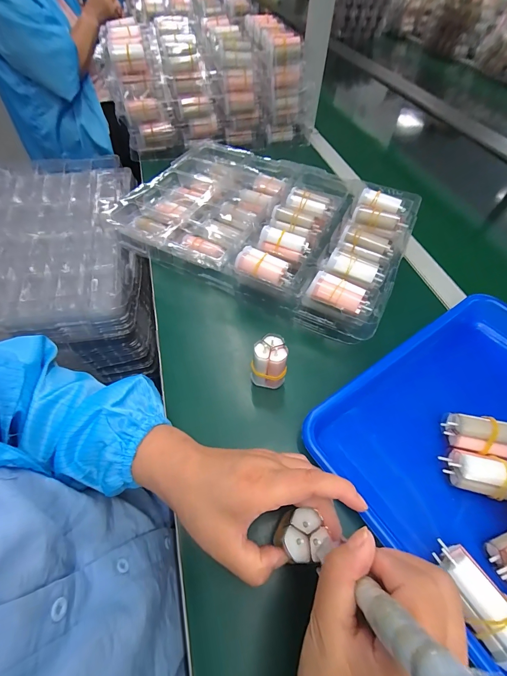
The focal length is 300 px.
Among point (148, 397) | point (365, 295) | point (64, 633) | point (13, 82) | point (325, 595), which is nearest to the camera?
point (325, 595)

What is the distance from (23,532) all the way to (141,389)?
14.0cm

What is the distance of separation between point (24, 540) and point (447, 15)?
222.0 cm

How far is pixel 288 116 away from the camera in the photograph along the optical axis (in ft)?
2.260

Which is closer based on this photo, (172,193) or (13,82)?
(172,193)

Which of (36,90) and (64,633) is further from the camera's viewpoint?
(36,90)

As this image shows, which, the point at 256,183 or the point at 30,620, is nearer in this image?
the point at 30,620

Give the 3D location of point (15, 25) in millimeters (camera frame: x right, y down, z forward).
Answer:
(-694, -912, 870)

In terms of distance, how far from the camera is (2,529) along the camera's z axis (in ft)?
0.598

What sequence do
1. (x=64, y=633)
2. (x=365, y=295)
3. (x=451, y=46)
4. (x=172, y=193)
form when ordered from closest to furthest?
(x=64, y=633)
(x=365, y=295)
(x=172, y=193)
(x=451, y=46)

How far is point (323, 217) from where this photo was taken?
46.4cm

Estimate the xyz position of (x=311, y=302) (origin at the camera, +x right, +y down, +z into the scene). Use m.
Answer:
(0.074, -0.044, 0.378)

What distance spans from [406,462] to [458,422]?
6.5 centimetres

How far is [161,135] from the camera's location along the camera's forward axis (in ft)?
2.063

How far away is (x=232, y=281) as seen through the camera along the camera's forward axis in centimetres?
43.0

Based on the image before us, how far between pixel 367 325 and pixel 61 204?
0.648 meters

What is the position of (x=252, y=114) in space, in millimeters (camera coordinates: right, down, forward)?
(-1, -495, 661)

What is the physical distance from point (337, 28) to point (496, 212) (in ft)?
3.822

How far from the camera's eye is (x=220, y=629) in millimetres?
255

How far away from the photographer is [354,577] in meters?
0.165

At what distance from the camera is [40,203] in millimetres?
611

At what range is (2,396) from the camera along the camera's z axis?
0.841 ft

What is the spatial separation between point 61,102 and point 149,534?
1.377 meters
